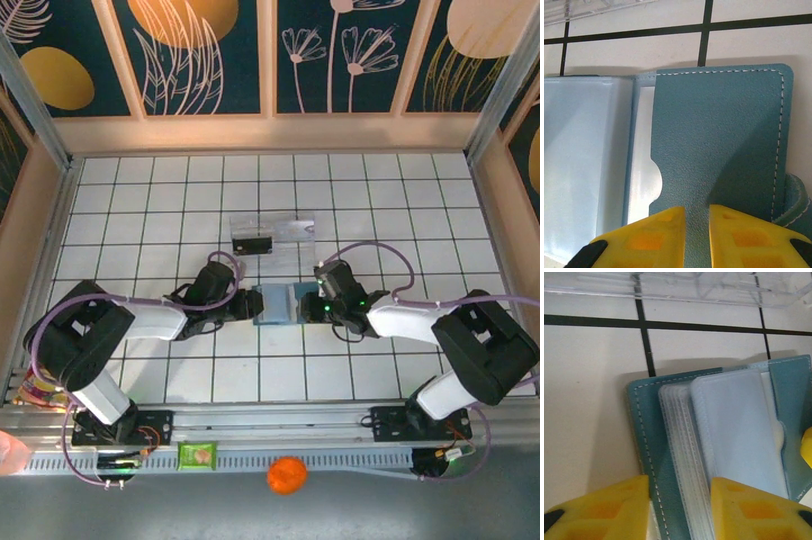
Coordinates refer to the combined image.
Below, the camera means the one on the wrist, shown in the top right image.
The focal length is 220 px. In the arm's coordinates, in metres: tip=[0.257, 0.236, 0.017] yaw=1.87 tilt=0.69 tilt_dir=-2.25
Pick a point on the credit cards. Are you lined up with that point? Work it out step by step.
Credit cards: pixel (645, 184)
Spot straight below the gripper: (697, 217)
Error right in the picture ≈ -0.028 m
Error up in the picture ≈ 0.013 m
Picture right, in the arm's axes = (cos(yaw), sin(yaw)) = (cos(1.87), sin(1.87)) = (-0.295, 0.956)
Picture up, in the arm's axes = (-sin(yaw), cos(yaw)) = (-0.956, -0.295)
Move = error right * picture right + error up * picture up = -0.028 * (-0.295, 0.956) + 0.013 * (-0.956, -0.295) = (-0.004, -0.031) m
New position = tip + move = (0.257, 0.236) + (-0.004, -0.031) = (0.253, 0.205) m
Length of the move = sqrt((-0.004)^2 + (-0.031)^2) = 0.031 m
Lined up (within 0.02 m)? 0.031 >= 0.02, so no
